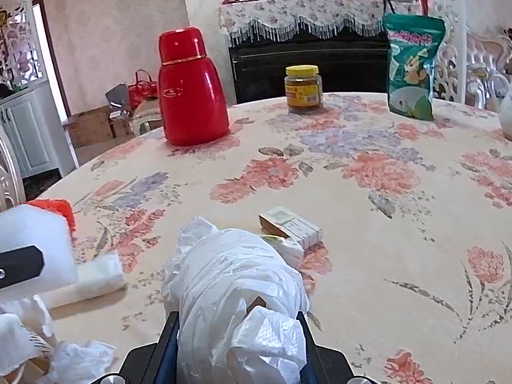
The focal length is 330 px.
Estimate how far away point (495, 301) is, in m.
0.23
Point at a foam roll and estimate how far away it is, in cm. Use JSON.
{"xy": [19, 230], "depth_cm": 18.1}
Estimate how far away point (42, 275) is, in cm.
18.6
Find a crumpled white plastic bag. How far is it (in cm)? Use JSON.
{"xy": [235, 273], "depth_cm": 11.0}
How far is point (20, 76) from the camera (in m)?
2.51
